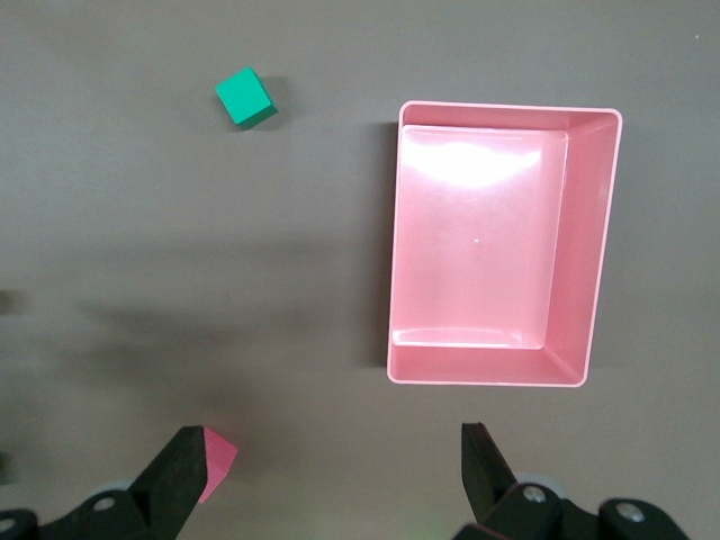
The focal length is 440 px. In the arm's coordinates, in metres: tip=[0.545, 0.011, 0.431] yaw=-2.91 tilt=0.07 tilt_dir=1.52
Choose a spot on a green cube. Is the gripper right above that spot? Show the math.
Green cube: pixel (245, 98)
Going straight down, the gripper lands at: (357, 258)
Offset right in the picture ≈ -0.123 m
Offset up in the picture ≈ 0.197 m
Picture right, in the arm's axes = (cos(yaw), sin(yaw)) = (cos(-2.91), sin(-2.91)) = (-0.973, -0.230)
Picture up, in the arm's axes = (-sin(yaw), cos(yaw)) = (0.230, -0.973)
Move = offset right × picture right + offset up × picture up = -0.123 × (-0.973, -0.230) + 0.197 × (0.230, -0.973) = (0.165, -0.163) m
New position = tip + move = (0.545, 0.011) + (0.165, -0.163) = (0.710, -0.152) m
Length of the move = √(0.165² + (-0.163)²) = 0.232 m
Lined up (within 0.02 m)? 0.232 ≥ 0.02, so no
